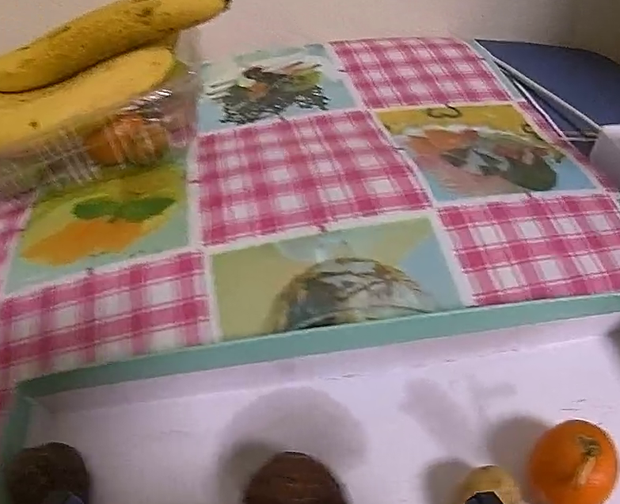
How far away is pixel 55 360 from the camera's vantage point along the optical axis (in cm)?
21.4

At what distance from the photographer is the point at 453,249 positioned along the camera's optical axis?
24.2 cm

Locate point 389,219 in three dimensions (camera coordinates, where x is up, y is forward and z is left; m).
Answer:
(0.018, 0.255, -0.042)

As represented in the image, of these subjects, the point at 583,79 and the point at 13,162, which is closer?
the point at 13,162

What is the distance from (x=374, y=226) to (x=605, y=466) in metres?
0.160

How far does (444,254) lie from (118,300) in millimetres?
166

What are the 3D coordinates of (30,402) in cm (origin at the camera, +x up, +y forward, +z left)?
(-6.1, 17.9, 12.2)

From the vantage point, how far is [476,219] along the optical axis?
9.98 inches

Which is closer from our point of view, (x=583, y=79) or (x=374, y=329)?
(x=374, y=329)

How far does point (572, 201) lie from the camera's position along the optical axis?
26.4cm

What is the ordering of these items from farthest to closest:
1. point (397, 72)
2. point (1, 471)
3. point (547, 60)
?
point (547, 60), point (397, 72), point (1, 471)

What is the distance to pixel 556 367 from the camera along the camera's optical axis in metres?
0.200

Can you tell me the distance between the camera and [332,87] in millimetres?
373

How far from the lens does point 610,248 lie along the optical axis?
24.1 cm

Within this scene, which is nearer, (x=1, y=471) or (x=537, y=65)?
(x=1, y=471)

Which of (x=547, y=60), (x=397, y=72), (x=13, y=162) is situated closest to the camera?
(x=13, y=162)

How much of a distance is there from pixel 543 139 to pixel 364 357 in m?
0.234

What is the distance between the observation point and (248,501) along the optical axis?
144mm

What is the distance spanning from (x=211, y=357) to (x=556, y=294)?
170 millimetres

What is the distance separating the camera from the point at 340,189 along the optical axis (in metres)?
0.274

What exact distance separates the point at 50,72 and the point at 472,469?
34.6 centimetres

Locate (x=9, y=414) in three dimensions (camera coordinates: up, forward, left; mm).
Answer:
(-62, 166, 125)

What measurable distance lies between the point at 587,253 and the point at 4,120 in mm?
355
